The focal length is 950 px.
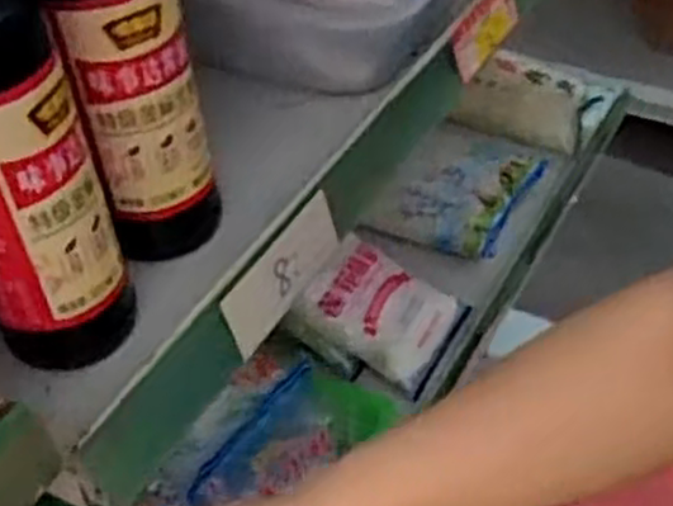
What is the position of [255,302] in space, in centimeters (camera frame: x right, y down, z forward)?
(-4.0, 2.5, 47.3)

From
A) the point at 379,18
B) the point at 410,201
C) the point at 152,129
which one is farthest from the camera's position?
the point at 410,201

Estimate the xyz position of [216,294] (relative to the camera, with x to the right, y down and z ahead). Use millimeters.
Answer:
(-56, 20, 450)

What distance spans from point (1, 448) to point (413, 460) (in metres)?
0.16

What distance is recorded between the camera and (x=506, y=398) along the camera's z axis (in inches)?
15.17

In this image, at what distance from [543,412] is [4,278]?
0.23m

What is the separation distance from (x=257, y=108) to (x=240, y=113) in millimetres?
20

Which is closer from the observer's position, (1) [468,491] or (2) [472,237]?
(1) [468,491]

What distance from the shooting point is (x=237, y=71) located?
0.61 m

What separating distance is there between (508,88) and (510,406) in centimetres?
73.5

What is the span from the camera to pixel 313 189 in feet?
1.65

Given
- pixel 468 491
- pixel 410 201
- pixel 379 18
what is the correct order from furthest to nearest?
pixel 410 201
pixel 379 18
pixel 468 491

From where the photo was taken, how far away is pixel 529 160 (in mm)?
1026

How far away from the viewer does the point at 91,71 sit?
0.42 m

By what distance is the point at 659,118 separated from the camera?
1.87 m

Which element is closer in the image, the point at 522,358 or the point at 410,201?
the point at 522,358

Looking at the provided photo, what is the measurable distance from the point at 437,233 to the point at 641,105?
1.06 meters

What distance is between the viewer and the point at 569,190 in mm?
1023

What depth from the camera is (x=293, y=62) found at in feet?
1.88

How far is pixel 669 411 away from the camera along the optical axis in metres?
0.37

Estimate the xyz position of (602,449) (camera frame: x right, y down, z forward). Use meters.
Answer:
(0.107, 0.079, 0.374)

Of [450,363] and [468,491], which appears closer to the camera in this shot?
[468,491]

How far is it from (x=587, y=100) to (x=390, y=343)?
0.43m
